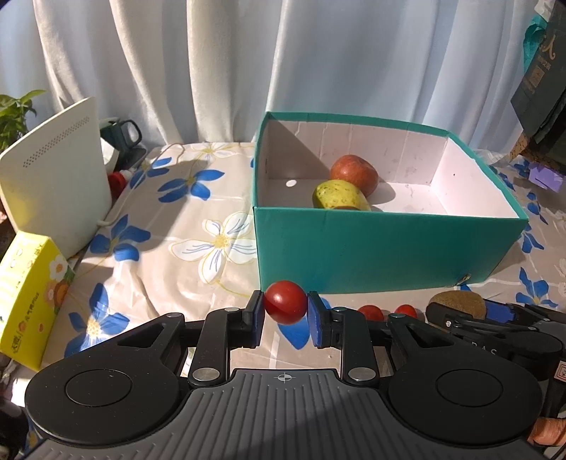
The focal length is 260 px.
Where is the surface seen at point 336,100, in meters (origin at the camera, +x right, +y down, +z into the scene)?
(0.100, -0.249, 0.445)

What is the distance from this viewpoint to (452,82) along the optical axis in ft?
1.314

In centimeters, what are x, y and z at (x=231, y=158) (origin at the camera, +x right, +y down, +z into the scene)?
(-9.0, -13.0, 44.1)

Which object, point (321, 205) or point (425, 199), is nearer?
point (321, 205)

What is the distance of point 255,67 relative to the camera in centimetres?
38.1

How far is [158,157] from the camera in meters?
0.450

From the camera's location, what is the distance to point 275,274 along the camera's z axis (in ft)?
0.760

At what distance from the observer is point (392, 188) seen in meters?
0.389

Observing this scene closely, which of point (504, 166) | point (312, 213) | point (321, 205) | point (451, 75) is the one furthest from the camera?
point (504, 166)

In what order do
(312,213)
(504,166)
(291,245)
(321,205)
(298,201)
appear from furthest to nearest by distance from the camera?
(504,166) → (298,201) → (321,205) → (291,245) → (312,213)

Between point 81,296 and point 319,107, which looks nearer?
point 81,296

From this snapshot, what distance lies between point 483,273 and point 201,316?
318mm

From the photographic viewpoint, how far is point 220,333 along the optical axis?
8.1 cm

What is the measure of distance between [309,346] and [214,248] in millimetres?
151

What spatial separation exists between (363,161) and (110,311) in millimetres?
364

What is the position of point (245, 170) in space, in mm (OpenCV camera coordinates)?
(-60, -101, 412)

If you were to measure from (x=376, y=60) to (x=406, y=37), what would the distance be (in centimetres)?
8.1

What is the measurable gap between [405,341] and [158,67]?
20.36 inches

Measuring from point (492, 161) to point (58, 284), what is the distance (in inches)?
34.18

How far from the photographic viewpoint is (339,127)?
33.6 cm

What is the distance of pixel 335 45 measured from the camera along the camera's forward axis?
36.1cm

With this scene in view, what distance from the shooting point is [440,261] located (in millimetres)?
221
